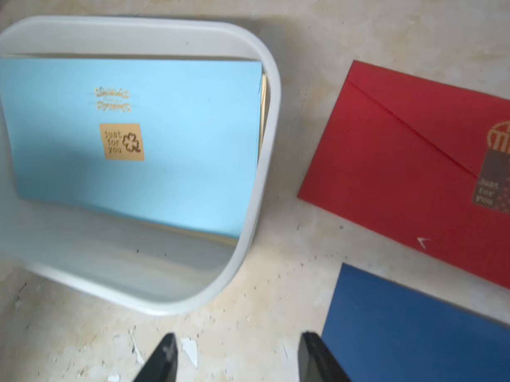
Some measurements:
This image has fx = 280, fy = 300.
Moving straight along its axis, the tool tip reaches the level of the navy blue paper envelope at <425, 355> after 4.6 cm.
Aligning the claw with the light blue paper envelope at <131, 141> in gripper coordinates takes 7.4 cm to the left and 2.6 cm up.
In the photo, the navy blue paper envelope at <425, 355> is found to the right of the gripper.
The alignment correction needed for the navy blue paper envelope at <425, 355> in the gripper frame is 11.5 cm to the right and 7.0 cm down.
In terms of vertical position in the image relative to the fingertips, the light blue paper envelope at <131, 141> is further up.
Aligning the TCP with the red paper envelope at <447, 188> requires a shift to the right.
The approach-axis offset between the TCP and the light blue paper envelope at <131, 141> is 13.6 cm.
